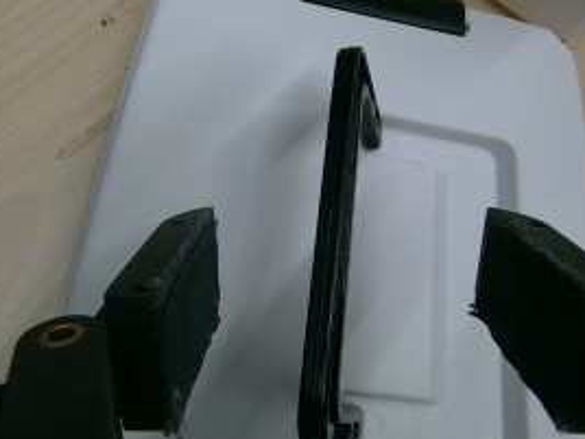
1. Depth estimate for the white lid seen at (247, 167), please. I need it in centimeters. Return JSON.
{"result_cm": 16.3}
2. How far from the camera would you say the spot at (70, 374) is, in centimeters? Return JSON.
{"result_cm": 6.3}
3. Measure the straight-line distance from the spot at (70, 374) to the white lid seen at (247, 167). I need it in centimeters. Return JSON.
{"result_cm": 10.8}
